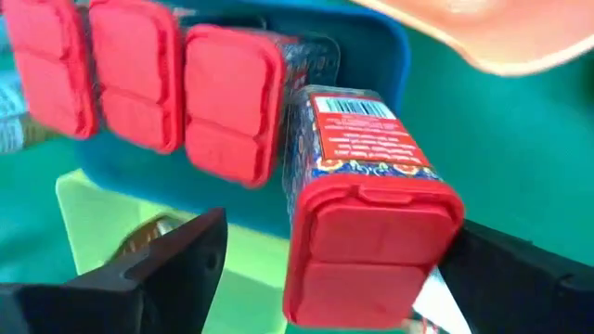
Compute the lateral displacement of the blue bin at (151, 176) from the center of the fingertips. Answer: 11.1 cm left, more or less.
